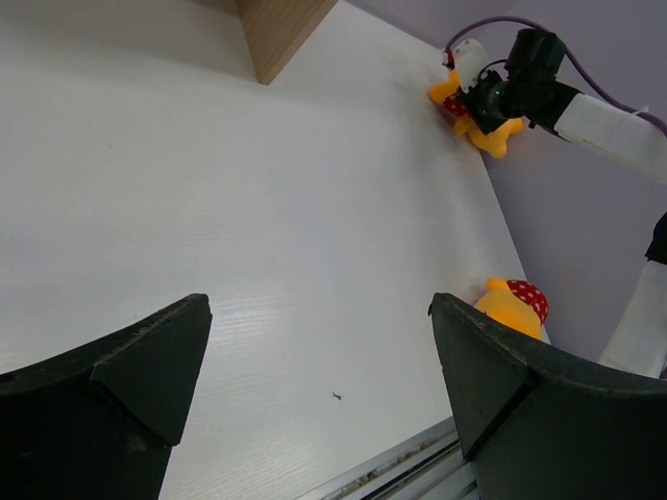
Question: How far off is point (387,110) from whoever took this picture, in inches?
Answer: ~26.5 inches

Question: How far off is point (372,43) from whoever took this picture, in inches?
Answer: ~28.4 inches

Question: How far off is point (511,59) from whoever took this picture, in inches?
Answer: ~23.5 inches

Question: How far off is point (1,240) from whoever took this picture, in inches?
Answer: ~11.2 inches

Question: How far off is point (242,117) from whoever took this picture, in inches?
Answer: ~18.4 inches

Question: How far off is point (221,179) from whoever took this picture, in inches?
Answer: ~16.5 inches

